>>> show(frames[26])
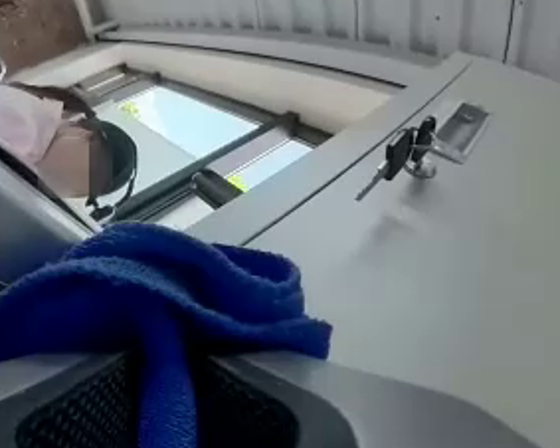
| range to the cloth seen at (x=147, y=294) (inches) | 3.4 |
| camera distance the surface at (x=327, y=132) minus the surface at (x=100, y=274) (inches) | 60.3 |
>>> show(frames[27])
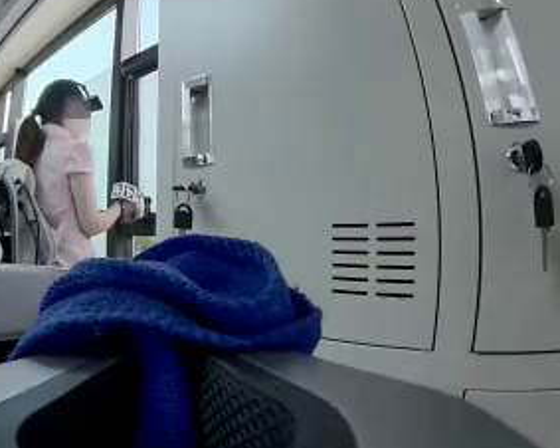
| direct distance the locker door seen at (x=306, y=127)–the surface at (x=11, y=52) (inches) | 112.6 |
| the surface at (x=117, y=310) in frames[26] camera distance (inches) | 3.2 |
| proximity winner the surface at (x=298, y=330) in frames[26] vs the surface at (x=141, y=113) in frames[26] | surface at (x=298, y=330) in frames[26] |
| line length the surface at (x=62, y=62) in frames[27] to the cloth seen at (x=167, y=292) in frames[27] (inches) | 101.7 |
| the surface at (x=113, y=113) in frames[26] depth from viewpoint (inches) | 81.7 |
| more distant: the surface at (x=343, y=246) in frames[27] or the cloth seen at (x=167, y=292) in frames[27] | surface at (x=343, y=246) in frames[27] |
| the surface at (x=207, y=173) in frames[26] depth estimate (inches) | 52.0 |
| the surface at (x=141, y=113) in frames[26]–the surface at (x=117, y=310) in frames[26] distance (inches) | 94.4 |
